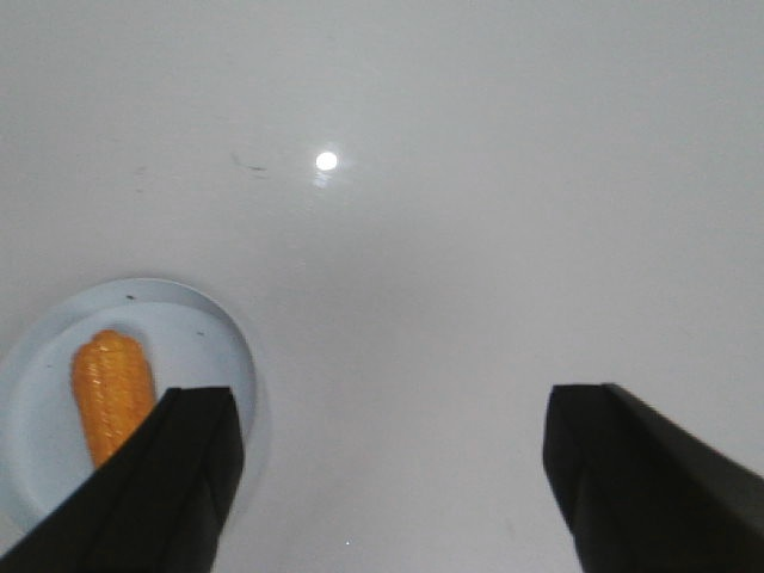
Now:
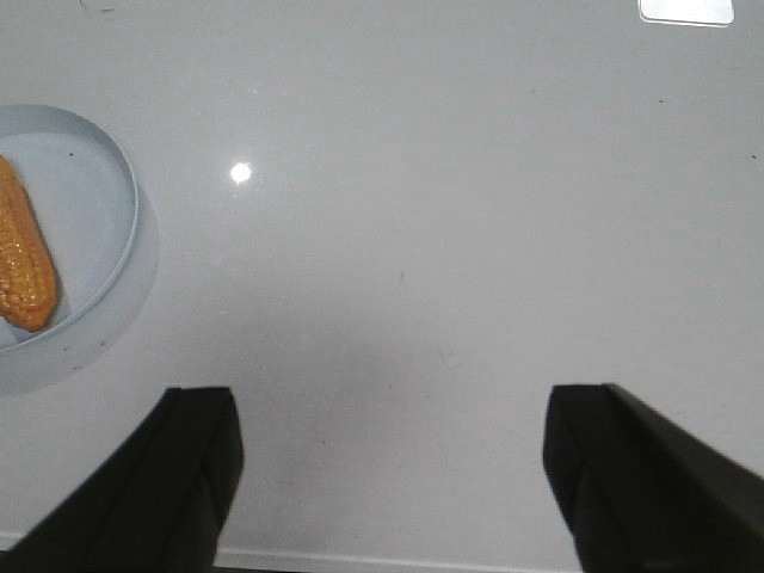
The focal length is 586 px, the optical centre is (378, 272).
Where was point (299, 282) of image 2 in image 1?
[409, 520]
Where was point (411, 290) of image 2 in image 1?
[525, 553]
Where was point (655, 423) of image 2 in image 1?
on the gripper
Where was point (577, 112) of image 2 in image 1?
[734, 366]
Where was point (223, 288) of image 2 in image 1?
[332, 513]
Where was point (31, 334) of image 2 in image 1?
hidden
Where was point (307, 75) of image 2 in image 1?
[444, 273]
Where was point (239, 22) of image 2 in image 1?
[381, 197]
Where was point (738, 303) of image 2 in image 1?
out of view
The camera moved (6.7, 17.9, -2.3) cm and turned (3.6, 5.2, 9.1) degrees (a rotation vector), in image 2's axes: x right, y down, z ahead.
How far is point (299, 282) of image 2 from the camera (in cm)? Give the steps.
In image 1: (409, 520)
Lens distortion: small
Corrected for the turn = (409, 520) rotated by (-3.6, -5.2, -9.1) degrees = (399, 559)
Disparity in y = 559 - 282 = 277 px
Pixels from centre = 559 - 272 = 287 px
Depth = (focal length × move down - pixels from centre × move ahead) / disparity = (586 × 17.9 - 287 × (-2.3)) / 277 = (10489.4 - (-660.1)) / 277 = 11149.5 / 277 = 40.3 cm
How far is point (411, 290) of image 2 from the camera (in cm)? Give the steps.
In image 1: (525, 553)
Lens distortion: small
Corrected for the turn = (525, 553) rotated by (-3.6, -5.2, -9.1) degrees = (519, 570)
Disparity in y = 570 - 290 = 280 px
Pixels from centre = 570 - 272 = 298 px
Depth = (focal length × move down - pixels from centre × move ahead) / disparity = (586 × 17.9 - 298 × (-2.3)) / 280 = (10489.4 - (-685.4)) / 280 = 11174.8 / 280 = 39.9 cm
